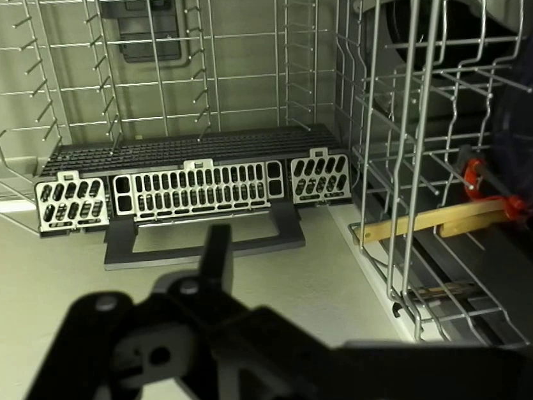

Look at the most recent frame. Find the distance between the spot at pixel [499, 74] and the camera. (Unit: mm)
Approximately 486 millimeters
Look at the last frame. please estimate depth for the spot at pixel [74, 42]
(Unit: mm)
Approximately 749 millimeters
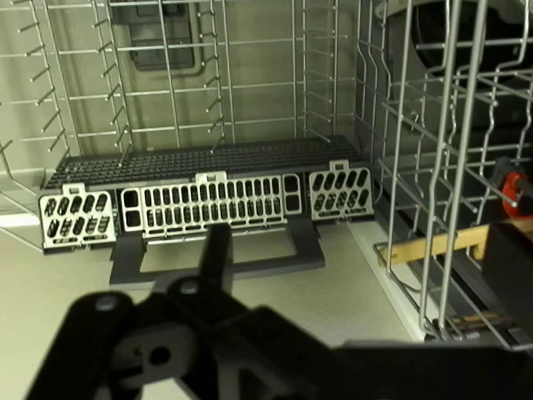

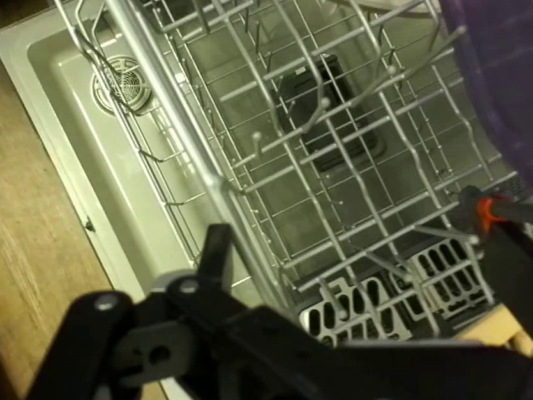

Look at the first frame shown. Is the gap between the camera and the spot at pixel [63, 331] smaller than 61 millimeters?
No
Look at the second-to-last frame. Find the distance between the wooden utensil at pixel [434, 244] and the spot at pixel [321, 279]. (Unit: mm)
Approximately 275 millimeters
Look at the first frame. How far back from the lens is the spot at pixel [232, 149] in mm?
Approximately 758 millimeters
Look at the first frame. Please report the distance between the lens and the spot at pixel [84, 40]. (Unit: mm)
Approximately 750 millimeters
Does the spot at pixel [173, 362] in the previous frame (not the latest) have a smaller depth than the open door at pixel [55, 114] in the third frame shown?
Yes
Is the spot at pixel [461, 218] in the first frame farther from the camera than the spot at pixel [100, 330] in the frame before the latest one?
Yes
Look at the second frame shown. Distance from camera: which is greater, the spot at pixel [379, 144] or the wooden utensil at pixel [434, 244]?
The spot at pixel [379, 144]
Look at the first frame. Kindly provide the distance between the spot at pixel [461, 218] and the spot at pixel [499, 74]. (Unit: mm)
Approximately 165 millimeters
